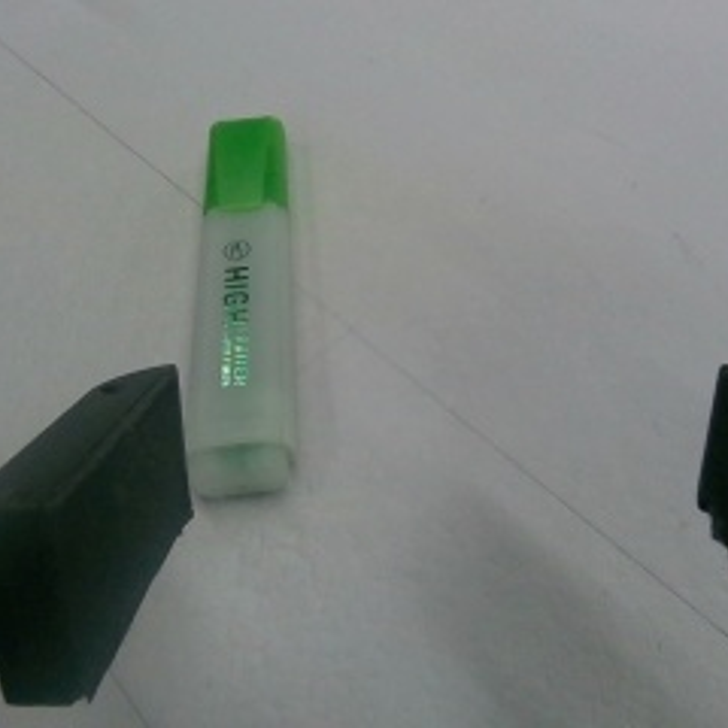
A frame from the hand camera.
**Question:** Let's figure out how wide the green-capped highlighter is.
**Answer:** 2.3 cm.

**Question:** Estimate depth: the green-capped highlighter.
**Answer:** 14.7 cm.

